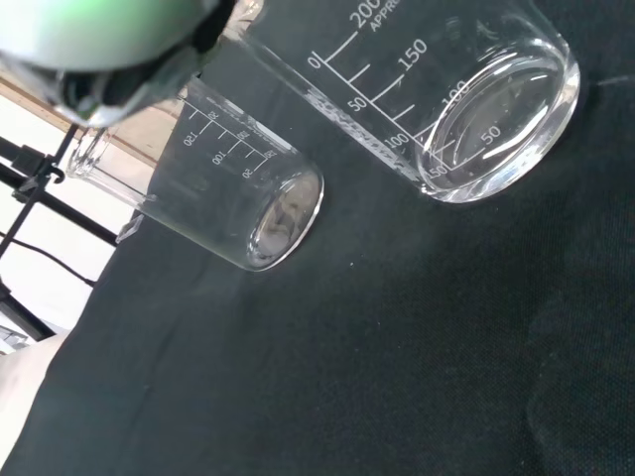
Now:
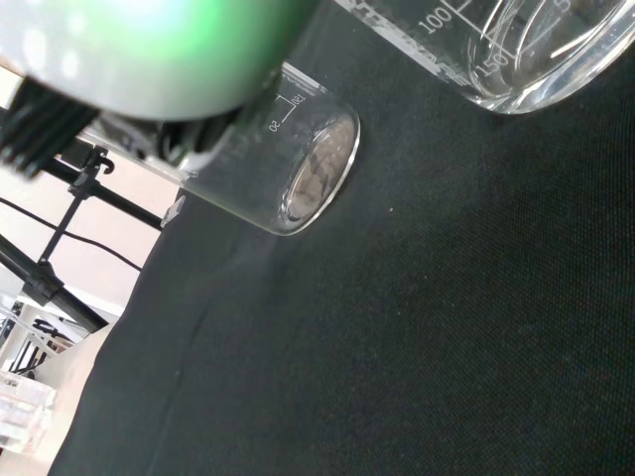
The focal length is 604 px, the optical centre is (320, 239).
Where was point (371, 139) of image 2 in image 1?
[333, 197]
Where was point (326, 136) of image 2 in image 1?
[292, 186]
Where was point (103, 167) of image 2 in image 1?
[54, 176]
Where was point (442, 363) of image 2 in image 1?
[389, 391]
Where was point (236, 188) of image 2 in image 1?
[215, 230]
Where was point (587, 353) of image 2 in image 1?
[491, 391]
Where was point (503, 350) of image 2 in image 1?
[435, 385]
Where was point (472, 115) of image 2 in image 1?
[417, 196]
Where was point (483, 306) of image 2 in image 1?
[422, 351]
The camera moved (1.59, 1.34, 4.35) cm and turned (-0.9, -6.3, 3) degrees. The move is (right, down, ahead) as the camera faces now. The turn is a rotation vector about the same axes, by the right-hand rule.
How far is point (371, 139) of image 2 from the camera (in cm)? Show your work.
Same point in image 1: (333, 197)
Lens distortion: small
Corrected for the turn = (333, 197) rotated by (0.9, 6.3, -3) degrees = (397, 185)
Disparity in y = 185 - 139 = 46 px
Pixels from centre = 185 - 239 = -54 px
Depth = (focal length · move down - pixels from centre · move ahead) / disparity = (604 · 1.34 - (-54) · 4.35) / 46 = (809.36 - (-234.9)) / 46 = 1044.26 / 46 = 22.7 cm
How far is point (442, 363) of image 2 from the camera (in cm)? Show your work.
Same point in image 1: (389, 391)
Lens distortion: small
Corrected for the turn = (389, 391) rotated by (0.9, 6.3, -3) degrees = (465, 378)
Disparity in x = 465 - 442 = 23 px
Pixels from centre = 465 - 320 = 145 px
Depth = (focal length · move right - pixels from centre · move ahead) / disparity = (604 · 1.59 - 145 · 4.35) / 23 = (960.36 - 630.75) / 23 = 329.61 / 23 = 14.3 cm
